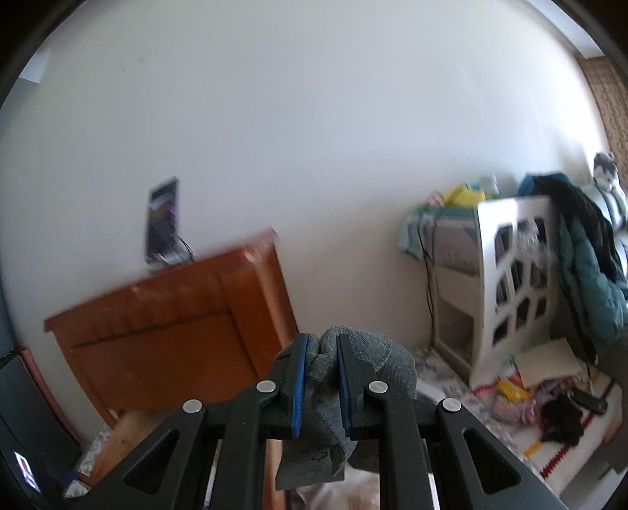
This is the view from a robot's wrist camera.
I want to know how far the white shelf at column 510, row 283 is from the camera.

45.4 cm

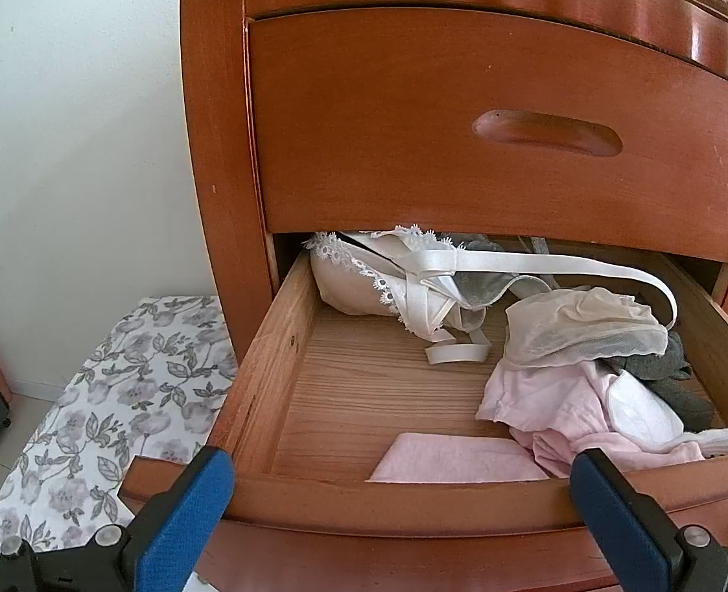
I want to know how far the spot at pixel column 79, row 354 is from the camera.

94.7 cm

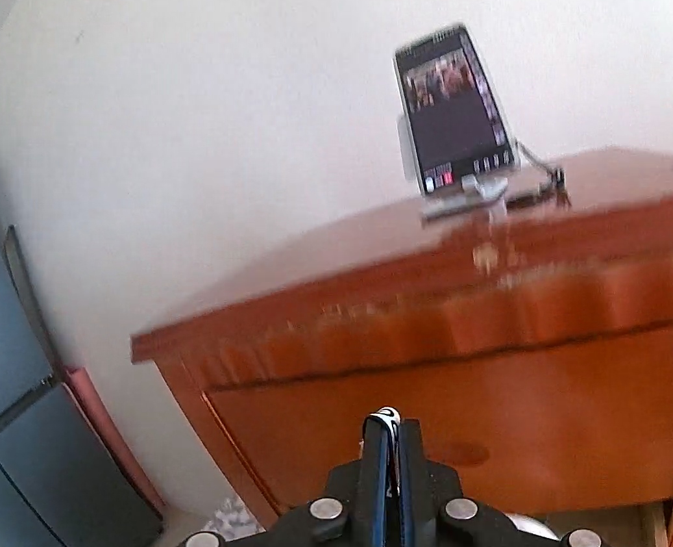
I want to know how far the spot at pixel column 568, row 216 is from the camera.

15.3 cm

